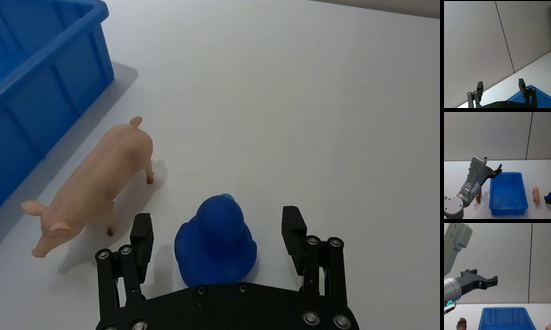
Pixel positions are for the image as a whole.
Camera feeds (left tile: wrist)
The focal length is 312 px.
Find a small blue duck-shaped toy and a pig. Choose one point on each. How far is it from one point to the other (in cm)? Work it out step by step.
Small blue duck-shaped toy: pixel (216, 239), depth: about 16.4 cm
Pig: pixel (100, 183), depth: about 17.3 cm
Difference in the image plane: about 7.1 cm
Depth difference = 17.3 - 16.4 = 0.9 cm
Total distance = sqrt(difference in the image plane^2 + depth difference^2) = sqrt(7.1^2 + 0.9^2) = 7.2 cm
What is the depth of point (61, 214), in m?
0.160
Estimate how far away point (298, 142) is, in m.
0.250
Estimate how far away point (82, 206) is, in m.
0.166
